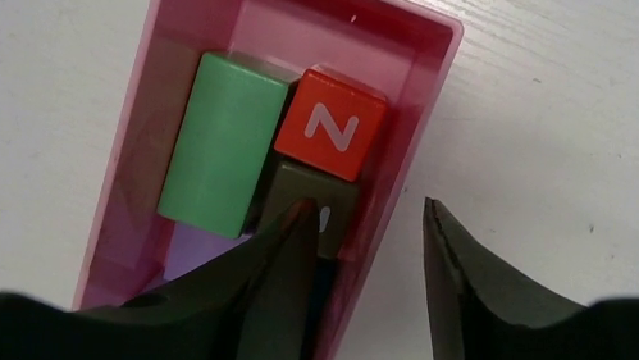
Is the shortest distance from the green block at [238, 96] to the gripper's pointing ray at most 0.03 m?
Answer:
No
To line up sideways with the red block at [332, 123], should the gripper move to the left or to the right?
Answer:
left
